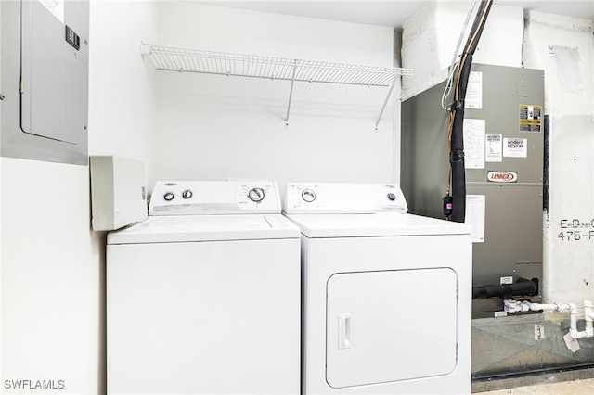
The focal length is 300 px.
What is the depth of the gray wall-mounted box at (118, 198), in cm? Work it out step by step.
Edge pixels: (113, 155), (113, 230)
Real size ≈ 24.7 cm
Apparent size = 230 - 155 = 75 px
Distance = focal length * real size / apparent size = 300 * 24.7 / 75 = 98.8 cm
